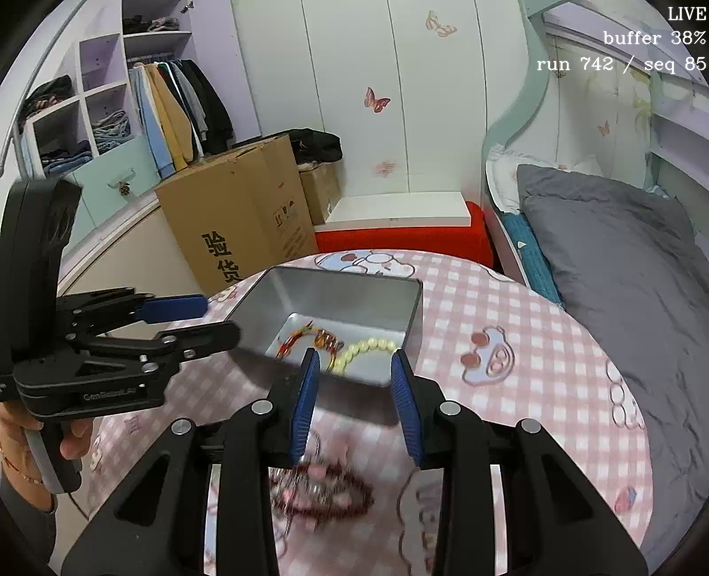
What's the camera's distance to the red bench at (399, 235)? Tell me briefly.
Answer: About 109.4 cm from the camera.
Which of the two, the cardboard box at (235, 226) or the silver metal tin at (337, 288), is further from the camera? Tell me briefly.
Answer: It's the cardboard box.
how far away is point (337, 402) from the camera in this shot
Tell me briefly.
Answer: That's 17.9 cm.
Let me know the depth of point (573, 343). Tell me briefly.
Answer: Roughly 19.6 cm from the viewpoint.
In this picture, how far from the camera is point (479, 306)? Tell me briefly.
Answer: Approximately 25.6 cm.
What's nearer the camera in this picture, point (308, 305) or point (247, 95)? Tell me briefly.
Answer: point (308, 305)
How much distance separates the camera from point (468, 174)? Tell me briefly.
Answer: 118.6 cm.
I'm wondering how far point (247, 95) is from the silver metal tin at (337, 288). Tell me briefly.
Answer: The distance is about 136.1 cm.
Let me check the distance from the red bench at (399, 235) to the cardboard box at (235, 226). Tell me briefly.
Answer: About 63.5 cm apart.
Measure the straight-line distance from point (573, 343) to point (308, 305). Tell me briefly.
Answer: Approximately 26.8 cm.
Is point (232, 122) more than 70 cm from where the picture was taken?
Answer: Yes.
